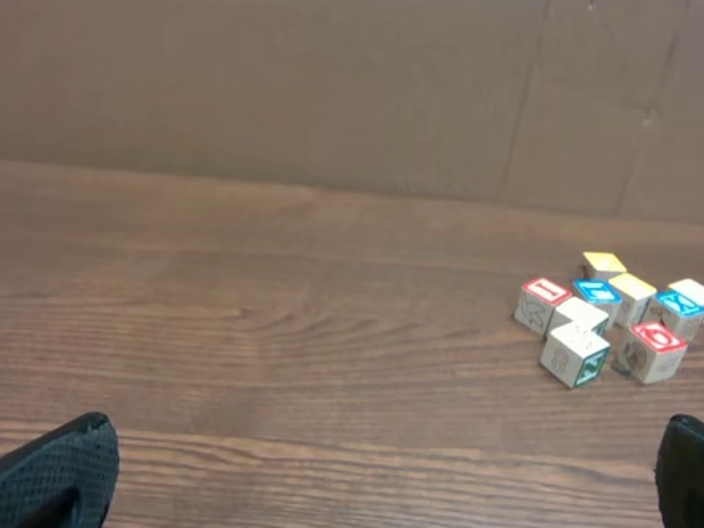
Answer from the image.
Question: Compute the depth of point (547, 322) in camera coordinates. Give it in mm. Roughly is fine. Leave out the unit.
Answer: 390

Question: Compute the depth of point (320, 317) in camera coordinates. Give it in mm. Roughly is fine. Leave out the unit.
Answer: 404

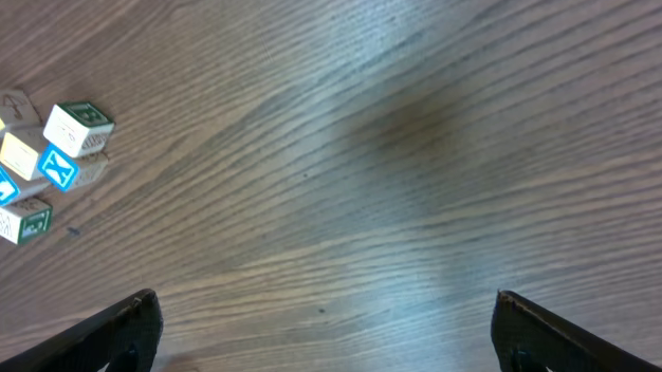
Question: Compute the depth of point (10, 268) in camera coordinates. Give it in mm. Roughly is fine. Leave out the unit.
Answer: 354

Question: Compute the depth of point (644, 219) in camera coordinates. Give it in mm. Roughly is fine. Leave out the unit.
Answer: 229

